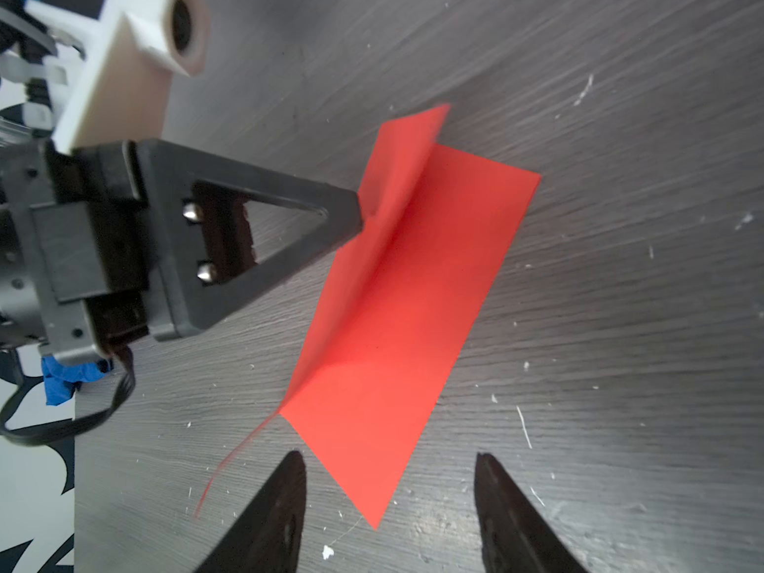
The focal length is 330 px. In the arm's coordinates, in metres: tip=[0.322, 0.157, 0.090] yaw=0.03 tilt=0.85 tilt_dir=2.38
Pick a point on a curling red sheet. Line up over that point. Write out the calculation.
Curling red sheet: pixel (445, 204)
Where the gripper would land: (489, 409)
Gap right in the picture ≈ -0.018 m
Gap up in the picture ≈ 0.094 m
Picture right, in the arm's axes = (cos(yaw), sin(yaw)) = (cos(0.03), sin(0.03)) = (1.000, 0.030)
Picture up, in the arm's axes = (-sin(yaw), cos(yaw)) = (-0.030, 1.000)
Move = gap right × picture right + gap up × picture up = -0.018 × (1.000, 0.030) + 0.094 × (-0.030, 1.000) = (-0.021, 0.093) m
Target = tip + move = (0.322, 0.157) + (-0.021, 0.093) = (0.301, 0.250) m
Distance to move = √((-0.021)² + 0.093²) = 0.095 m
Already lined up (within 0.02 m)? 0.095 ≥ 0.02, so no
